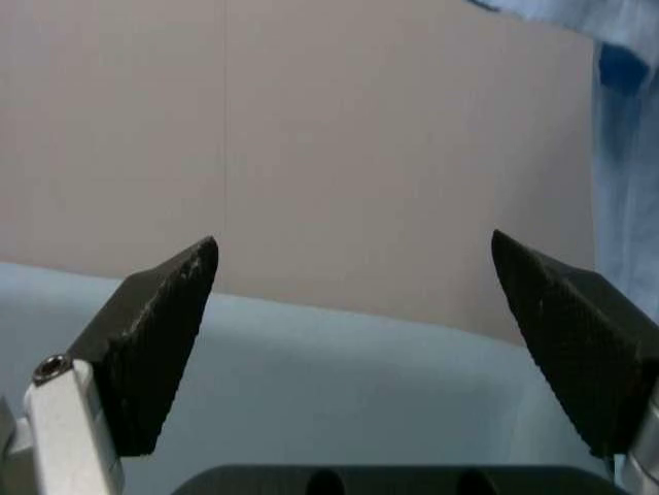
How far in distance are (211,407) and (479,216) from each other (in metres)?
0.56

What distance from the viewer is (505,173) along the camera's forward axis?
1.826ft

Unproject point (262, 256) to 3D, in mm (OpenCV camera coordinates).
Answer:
(-133, 9, 712)

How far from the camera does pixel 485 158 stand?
22.16 inches

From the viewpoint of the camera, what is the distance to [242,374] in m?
0.63

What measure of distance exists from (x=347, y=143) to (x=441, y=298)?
0.27 meters

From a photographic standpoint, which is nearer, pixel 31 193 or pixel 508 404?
pixel 508 404

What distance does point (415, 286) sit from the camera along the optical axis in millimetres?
604

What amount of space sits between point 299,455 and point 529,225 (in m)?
0.50

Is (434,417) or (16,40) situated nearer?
(434,417)

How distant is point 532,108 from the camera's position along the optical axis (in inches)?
21.31

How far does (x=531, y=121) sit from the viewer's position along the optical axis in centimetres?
54.3

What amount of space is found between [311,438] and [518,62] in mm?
594

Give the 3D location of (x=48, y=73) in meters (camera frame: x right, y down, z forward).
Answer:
(-0.651, -0.312, 0.782)

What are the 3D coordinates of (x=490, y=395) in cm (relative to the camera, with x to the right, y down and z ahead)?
(27.1, 17.7, 54.2)

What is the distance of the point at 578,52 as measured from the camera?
0.52 metres

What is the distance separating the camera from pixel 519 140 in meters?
0.55

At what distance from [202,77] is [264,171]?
19.7cm

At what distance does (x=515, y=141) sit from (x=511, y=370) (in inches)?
11.25

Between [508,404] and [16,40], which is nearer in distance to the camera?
[508,404]

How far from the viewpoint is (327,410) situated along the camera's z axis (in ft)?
1.93
